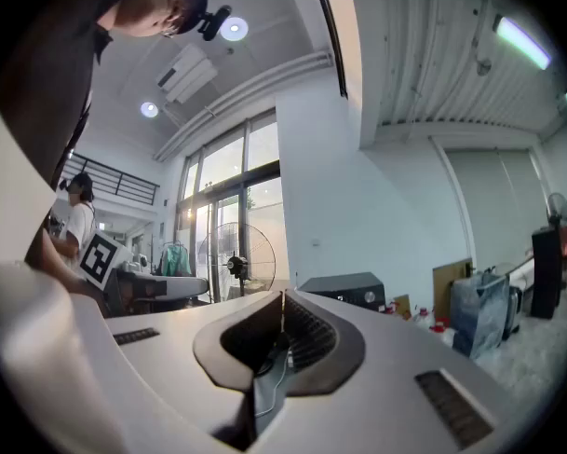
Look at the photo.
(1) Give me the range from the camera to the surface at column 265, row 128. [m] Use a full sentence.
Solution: The surface at column 265, row 128 lies at roughly 2.9 meters from the camera.
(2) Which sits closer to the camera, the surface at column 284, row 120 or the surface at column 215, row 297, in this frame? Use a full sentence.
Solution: Between the surface at column 284, row 120 and the surface at column 215, row 297, the one that comes first in depth is the surface at column 284, row 120.
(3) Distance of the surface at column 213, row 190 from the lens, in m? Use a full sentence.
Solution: The camera is separated from the surface at column 213, row 190 by 3.0 meters.
